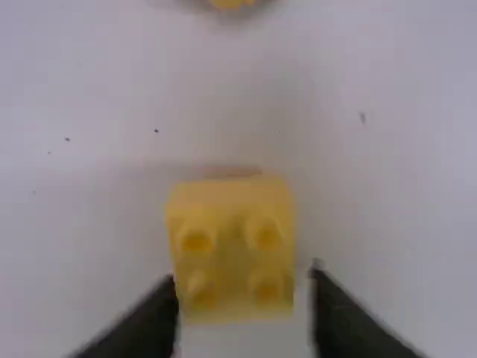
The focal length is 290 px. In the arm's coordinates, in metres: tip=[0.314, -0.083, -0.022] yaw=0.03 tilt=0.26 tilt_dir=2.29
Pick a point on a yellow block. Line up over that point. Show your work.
Yellow block: at (232, 246)
Going straight down, the gripper lands at: (246, 287)
Error right in the picture ~ 0.000 m
Error up in the picture ~ 0.024 m
Picture right, in the arm's axes = (cos(yaw), sin(yaw)) = (cos(0.03), sin(0.03)) = (1.000, 0.030)
Picture up, in the arm's axes = (-sin(yaw), cos(yaw)) = (-0.030, 1.000)
Move = error right * picture right + error up * picture up = 0.000 * (1.000, 0.030) + 0.024 * (-0.030, 1.000) = (-0.001, 0.024) m
Goal = tip + move = (0.314, -0.083) + (-0.001, 0.024) = (0.313, -0.059) m
Length of the move = sqrt((-0.001)**2 + 0.024**2) = 0.024 m
Lined up before moving (within 0.02 m)? 0.024 >= 0.02, so no
